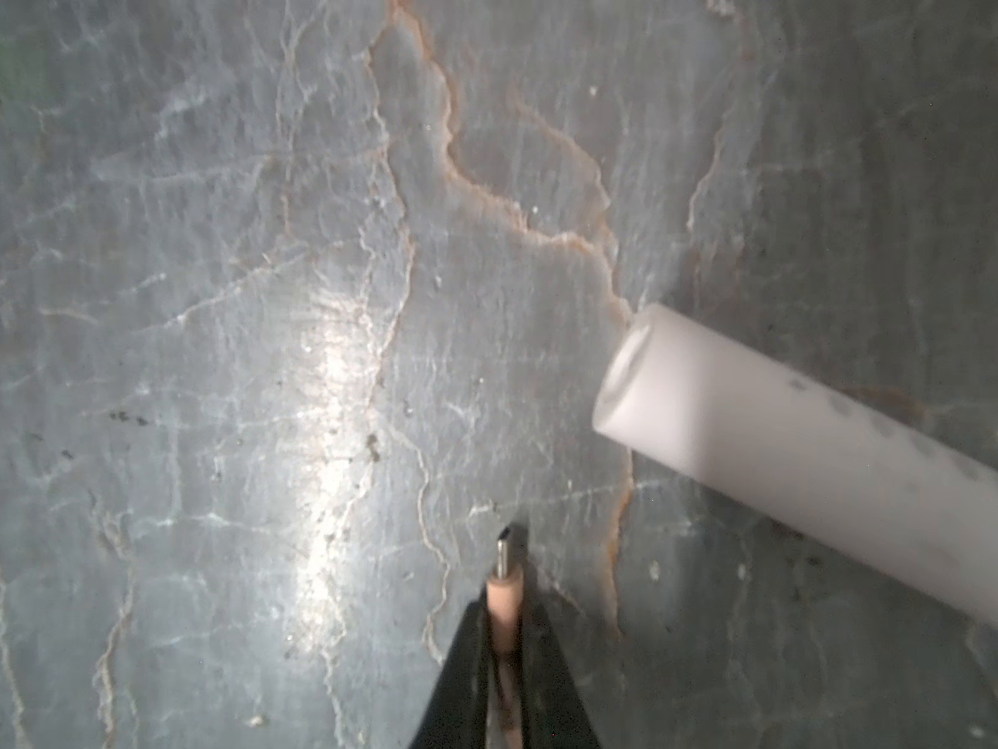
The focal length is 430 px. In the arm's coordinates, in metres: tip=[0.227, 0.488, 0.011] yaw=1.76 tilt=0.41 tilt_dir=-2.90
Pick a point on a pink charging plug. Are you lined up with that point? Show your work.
Pink charging plug: pixel (503, 590)
Where the gripper would land: (513, 623)
Gap right in the picture ~ -0.002 m
Gap up in the picture ~ 0.012 m
Picture right, in the arm's axes = (cos(yaw), sin(yaw)) = (cos(1.76), sin(1.76)) = (-0.188, 0.982)
Picture up, in the arm's axes = (-sin(yaw), cos(yaw)) = (-0.982, -0.188)
Move = gap right * picture right + gap up * picture up = -0.002 * (-0.188, 0.982) + 0.012 * (-0.982, -0.188) = (-0.011, -0.004) m
Target = tip + move = (0.227, 0.488) + (-0.011, -0.004) = (0.216, 0.484) m
Distance to move = sqrt((-0.011)**2 + (-0.004)**2) = 0.012 m
Lined up (within 0.02 m)? 0.012 < 0.02, so yes
